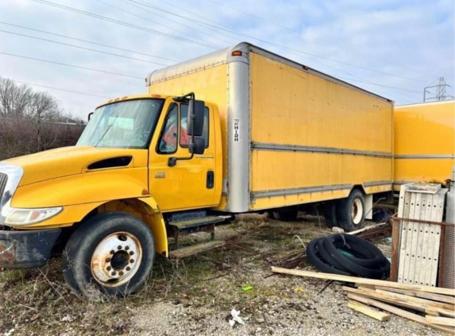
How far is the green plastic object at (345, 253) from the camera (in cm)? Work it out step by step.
Edge pixels: (337, 248), (354, 257)
Physical size ≈ 29.9 cm
Apparent size = sqrt((354 - 337)^2 + (257 - 248)^2) = 19 px
Focal length ≈ 330 px
Depth = focal length * physical size / apparent size = 330 * 29.9 / 19 = 519.3 cm
